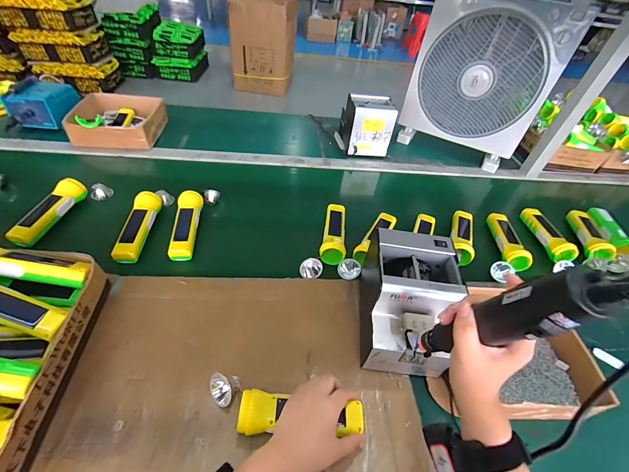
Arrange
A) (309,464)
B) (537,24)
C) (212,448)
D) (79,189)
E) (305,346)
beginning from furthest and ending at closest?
(537,24), (79,189), (305,346), (212,448), (309,464)

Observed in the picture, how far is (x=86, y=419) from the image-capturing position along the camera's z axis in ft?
1.306

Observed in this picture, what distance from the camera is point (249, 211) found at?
3.321 feet

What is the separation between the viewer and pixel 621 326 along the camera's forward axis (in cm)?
57.6

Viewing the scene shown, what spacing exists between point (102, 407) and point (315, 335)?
1.021ft

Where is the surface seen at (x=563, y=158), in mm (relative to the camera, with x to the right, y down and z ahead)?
(764, -236, 932)

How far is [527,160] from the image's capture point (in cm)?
92.5

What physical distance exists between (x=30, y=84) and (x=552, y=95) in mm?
1748

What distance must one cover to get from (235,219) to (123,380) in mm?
626

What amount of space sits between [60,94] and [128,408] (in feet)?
2.991

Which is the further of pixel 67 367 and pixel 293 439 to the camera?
pixel 67 367

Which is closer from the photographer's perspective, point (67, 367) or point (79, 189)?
point (67, 367)

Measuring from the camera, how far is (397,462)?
1.316 ft

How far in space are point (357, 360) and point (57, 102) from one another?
1.013 metres

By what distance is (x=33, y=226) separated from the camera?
0.574 meters

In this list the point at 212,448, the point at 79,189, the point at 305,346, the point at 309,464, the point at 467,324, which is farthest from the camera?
the point at 79,189

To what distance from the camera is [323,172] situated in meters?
1.006

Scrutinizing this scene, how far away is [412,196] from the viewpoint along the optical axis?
1.146 m

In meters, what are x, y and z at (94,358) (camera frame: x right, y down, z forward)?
(-0.329, 0.182, 0.453)

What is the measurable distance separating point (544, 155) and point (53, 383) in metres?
1.191

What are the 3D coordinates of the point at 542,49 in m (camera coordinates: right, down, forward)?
(0.567, -0.463, 0.754)

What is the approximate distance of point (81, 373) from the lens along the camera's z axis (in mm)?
437

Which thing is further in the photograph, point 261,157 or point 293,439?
point 261,157
